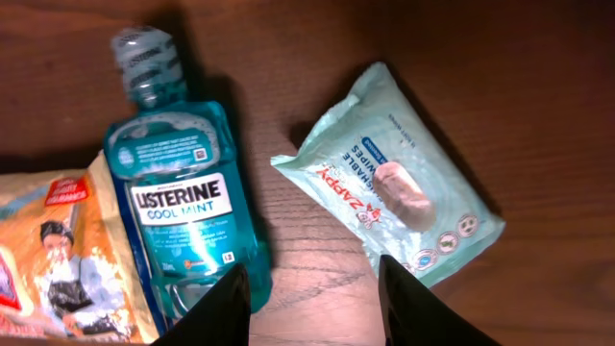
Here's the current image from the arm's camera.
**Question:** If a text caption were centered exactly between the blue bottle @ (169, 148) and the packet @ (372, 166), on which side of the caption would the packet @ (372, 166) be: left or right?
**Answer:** Right

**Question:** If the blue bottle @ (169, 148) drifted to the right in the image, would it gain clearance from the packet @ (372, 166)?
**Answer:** No

